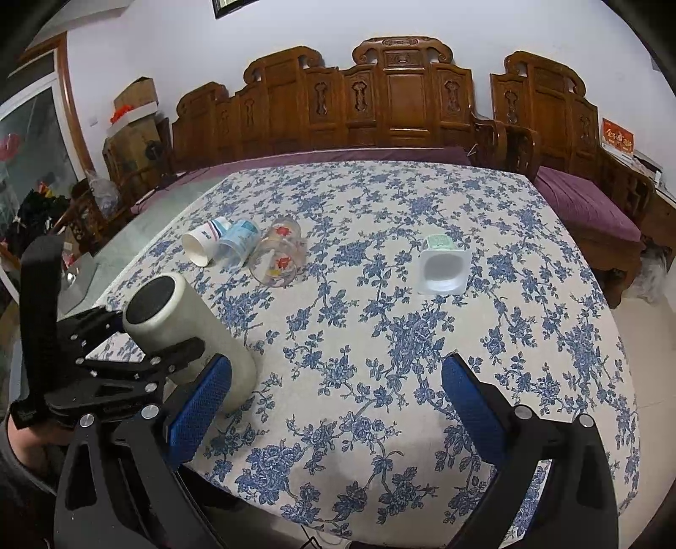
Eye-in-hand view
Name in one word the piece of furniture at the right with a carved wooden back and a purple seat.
Chair
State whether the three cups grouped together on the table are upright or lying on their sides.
Lying on their sides
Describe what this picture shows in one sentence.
A gripper reaches over a table with a blue floral cover holding several cups and a white container, with carved wooden seating behind it.
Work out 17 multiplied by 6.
102
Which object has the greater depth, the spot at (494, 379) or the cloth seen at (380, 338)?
That's the cloth seen at (380, 338).
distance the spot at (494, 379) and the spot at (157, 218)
Estimated: 96.1 cm.
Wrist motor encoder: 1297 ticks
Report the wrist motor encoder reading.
1297 ticks
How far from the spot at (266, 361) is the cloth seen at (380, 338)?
It comes to 12.8 cm.
